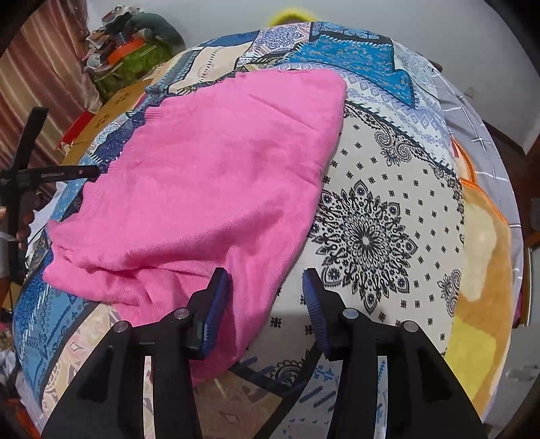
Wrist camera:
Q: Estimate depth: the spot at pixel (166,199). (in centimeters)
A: 14.5 cm.
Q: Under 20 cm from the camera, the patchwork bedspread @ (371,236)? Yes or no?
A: Yes.
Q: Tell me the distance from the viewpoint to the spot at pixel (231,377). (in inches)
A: 3.5 in.
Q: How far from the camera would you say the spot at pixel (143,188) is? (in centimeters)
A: 15.7 cm.
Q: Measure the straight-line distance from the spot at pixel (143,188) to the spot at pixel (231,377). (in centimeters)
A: 15.8 cm.
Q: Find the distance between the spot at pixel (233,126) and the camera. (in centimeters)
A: 17.4 cm.
